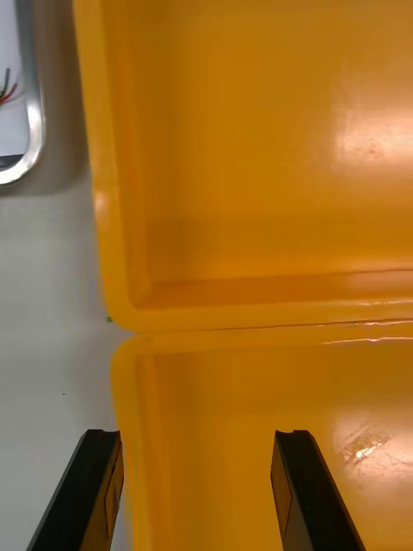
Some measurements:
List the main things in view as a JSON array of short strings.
["yellow-orange tray", "yellow-orange tray", "metal-rimmed tray", "thin wires", "grey surface", "gripper fingers"]
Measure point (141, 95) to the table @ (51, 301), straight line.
About 176mm
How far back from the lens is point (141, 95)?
About 252mm
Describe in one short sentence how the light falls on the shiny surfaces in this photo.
Bright, glossy reflections show on the right side of the photo.
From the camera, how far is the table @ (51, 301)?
About 278mm
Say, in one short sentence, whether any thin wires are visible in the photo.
Yes, a few thin wires are visible at the upper left.
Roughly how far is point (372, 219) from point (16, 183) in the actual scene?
About 280mm
